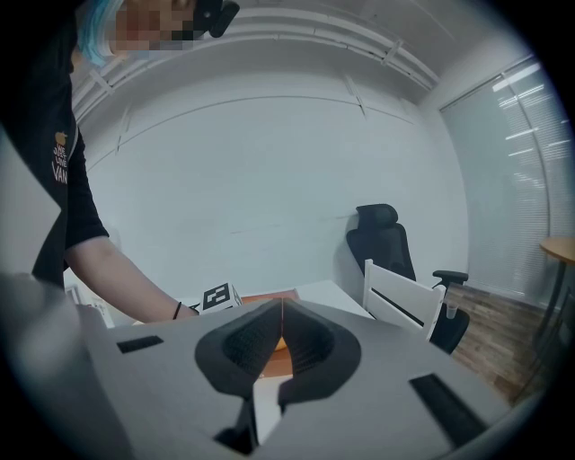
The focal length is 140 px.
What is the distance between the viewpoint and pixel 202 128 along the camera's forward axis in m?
0.803

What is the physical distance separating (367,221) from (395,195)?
542 millimetres

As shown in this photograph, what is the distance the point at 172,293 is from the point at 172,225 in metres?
0.509

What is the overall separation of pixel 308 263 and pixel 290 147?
2.747 feet

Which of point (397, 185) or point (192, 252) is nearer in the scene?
point (192, 252)

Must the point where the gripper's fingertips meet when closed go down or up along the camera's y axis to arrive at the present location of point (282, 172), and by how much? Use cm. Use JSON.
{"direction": "up", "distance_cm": 44.5}

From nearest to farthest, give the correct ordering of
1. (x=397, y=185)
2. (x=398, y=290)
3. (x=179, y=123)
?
(x=398, y=290) < (x=179, y=123) < (x=397, y=185)

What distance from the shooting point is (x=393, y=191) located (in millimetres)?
1017

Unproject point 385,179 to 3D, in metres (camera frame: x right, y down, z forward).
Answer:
(0.880, -0.452, 1.005)

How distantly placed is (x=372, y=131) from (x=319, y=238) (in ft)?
3.803

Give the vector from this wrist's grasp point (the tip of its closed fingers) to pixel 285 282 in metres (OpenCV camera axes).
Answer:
(-0.002, 0.305, 0.786)

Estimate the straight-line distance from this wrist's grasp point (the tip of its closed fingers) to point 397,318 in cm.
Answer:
56.2

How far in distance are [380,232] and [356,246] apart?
0.254 metres

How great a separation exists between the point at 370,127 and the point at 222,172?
54.61 inches

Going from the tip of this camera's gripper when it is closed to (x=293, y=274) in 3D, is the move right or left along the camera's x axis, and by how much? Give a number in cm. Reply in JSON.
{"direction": "right", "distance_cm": 5.3}

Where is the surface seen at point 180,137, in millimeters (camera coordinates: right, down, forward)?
(-839, -736, 780)

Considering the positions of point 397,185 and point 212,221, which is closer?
point 212,221

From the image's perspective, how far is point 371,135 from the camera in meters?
0.992

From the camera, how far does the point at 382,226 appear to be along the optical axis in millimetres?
871

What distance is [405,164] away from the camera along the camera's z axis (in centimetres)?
104.8

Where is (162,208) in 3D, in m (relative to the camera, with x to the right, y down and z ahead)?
(-0.902, -0.155, 0.776)

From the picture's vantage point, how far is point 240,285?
33.62 inches

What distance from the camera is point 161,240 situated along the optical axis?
77.7 cm

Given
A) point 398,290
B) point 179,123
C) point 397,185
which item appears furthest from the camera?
point 397,185

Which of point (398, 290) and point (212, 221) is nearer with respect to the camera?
point (398, 290)

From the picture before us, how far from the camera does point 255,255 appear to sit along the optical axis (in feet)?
2.845

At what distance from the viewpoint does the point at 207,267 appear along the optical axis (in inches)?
32.52
